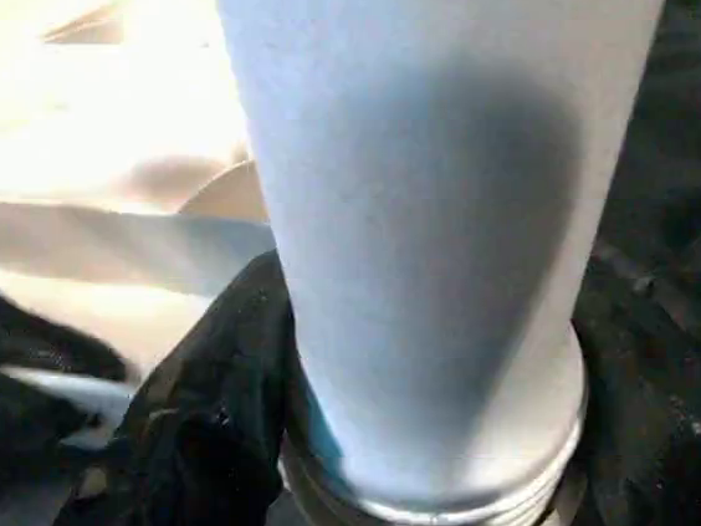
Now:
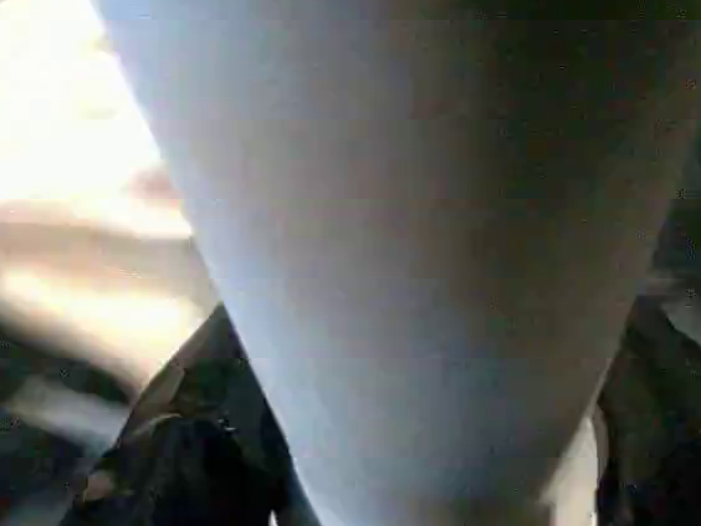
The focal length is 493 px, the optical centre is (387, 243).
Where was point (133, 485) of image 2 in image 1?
on the gripper
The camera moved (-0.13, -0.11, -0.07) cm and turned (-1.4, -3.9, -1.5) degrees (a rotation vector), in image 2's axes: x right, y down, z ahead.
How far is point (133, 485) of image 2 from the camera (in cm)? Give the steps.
Same point in image 1: it moves with the camera, so can't triangulate
Depth ≈ 5.6 cm
